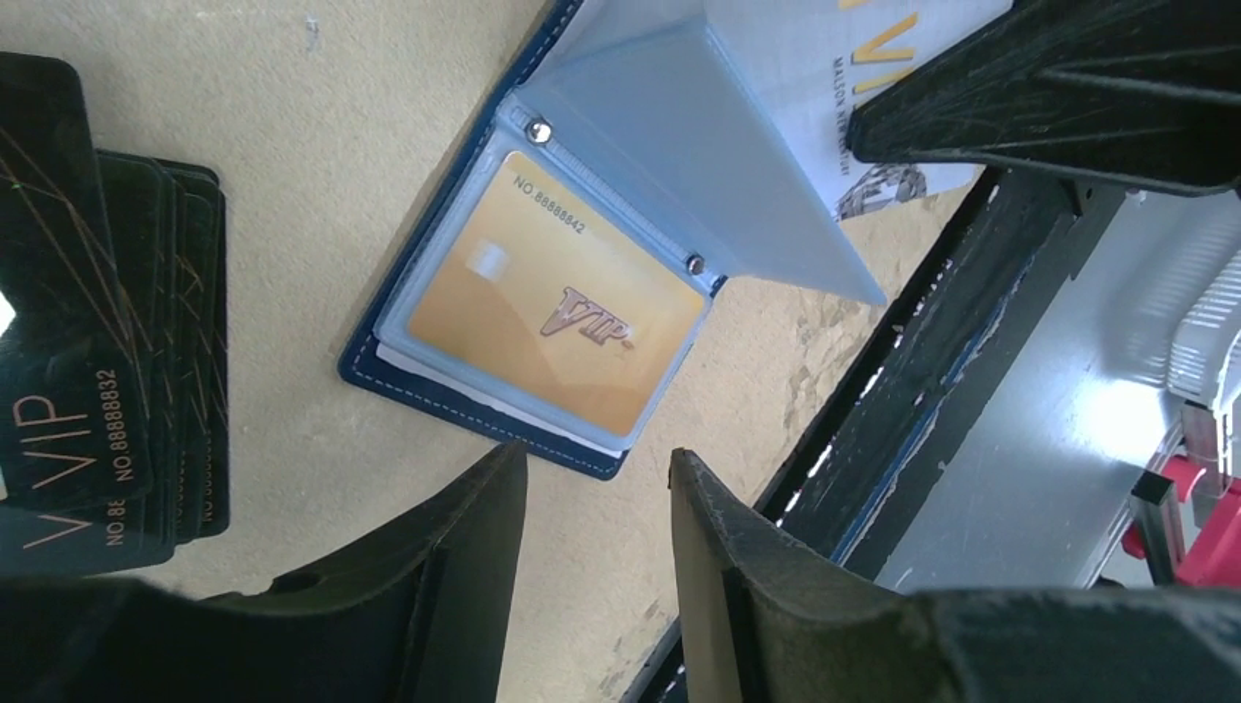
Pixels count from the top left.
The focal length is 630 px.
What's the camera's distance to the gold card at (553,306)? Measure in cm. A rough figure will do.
18 cm from the camera.
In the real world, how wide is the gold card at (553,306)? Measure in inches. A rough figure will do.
Just about 2 in.
